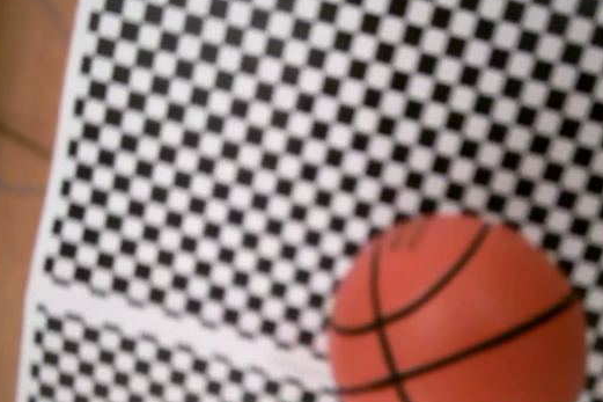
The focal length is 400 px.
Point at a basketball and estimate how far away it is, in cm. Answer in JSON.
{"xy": [458, 346], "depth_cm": 7.4}
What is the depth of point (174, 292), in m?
0.14
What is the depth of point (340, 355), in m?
0.09
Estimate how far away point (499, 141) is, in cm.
12.3
